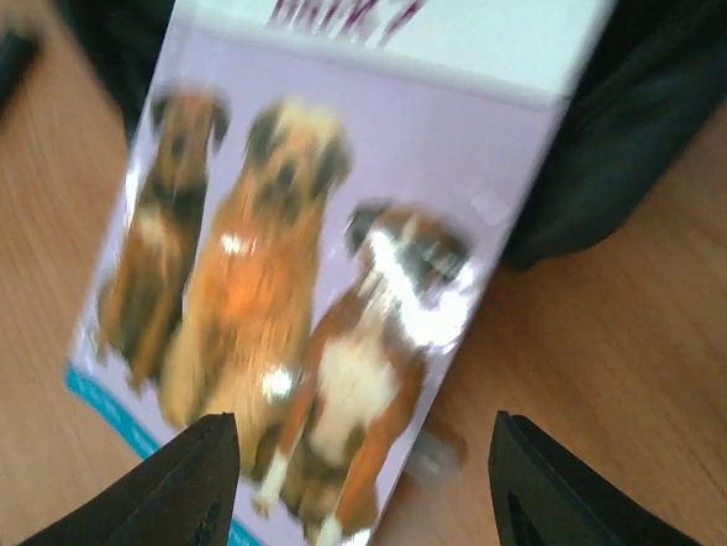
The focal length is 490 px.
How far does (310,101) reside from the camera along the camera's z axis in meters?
0.153

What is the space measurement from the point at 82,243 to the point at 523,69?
0.213 metres

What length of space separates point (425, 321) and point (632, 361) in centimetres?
7.8

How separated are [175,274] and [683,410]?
7.10 inches

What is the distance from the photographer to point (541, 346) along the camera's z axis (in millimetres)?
167

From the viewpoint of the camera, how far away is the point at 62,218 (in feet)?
0.781

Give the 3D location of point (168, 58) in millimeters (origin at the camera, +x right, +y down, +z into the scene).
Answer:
(-76, -83, 185)

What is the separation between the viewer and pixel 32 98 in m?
0.255

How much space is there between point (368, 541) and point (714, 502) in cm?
10.6

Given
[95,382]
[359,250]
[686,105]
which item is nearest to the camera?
[686,105]

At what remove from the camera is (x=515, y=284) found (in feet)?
0.565

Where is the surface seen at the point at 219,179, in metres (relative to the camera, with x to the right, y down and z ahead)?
(-0.052, -0.033, 0.173)

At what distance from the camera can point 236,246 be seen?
167mm

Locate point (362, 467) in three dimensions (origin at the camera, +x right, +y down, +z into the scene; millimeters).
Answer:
(0, 57, 141)

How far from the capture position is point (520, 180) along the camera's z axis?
12.1 cm

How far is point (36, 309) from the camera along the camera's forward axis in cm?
23.6

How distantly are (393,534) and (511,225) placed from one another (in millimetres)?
121

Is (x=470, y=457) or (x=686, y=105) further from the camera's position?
(x=470, y=457)

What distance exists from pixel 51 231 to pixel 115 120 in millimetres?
65

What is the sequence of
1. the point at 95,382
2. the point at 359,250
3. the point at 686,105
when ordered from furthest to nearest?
the point at 95,382, the point at 359,250, the point at 686,105

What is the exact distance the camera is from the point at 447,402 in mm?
174

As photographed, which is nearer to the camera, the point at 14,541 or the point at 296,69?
the point at 296,69

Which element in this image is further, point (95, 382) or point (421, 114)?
point (95, 382)
